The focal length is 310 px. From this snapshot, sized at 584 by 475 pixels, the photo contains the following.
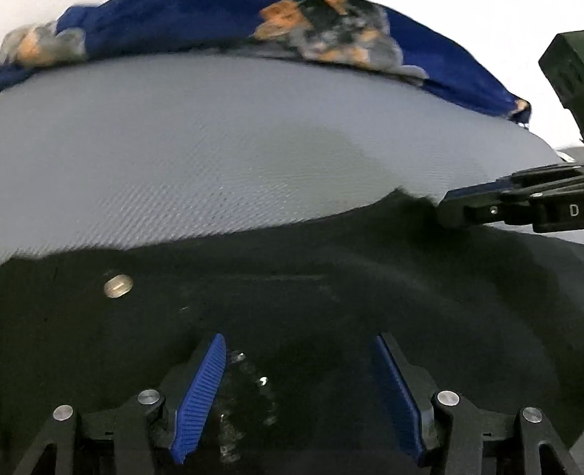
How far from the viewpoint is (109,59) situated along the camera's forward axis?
33.7 centimetres

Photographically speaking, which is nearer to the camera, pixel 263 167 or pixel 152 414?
pixel 152 414

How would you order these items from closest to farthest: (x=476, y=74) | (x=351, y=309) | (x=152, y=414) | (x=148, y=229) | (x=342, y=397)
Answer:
(x=152, y=414)
(x=342, y=397)
(x=351, y=309)
(x=148, y=229)
(x=476, y=74)

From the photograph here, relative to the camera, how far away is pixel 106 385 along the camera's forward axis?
99 mm

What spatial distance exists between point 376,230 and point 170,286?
13.3 cm

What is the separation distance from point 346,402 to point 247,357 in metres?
0.051

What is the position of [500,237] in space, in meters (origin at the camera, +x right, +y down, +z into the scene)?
(0.190, -0.003, 0.234)

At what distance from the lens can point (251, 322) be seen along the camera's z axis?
0.140m

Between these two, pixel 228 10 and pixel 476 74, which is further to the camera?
pixel 476 74

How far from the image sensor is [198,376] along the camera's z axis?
0.085 meters

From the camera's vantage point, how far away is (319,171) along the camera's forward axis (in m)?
0.247

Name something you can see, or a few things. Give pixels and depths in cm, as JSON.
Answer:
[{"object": "button", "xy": [117, 286], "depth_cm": 12.9}]

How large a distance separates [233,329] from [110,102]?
0.285 metres

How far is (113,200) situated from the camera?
0.188 meters

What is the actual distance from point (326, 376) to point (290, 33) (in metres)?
0.429

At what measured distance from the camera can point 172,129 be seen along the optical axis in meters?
0.248

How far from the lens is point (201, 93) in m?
0.298

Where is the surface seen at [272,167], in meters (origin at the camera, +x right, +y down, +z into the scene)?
(-0.015, -0.056, 0.239)
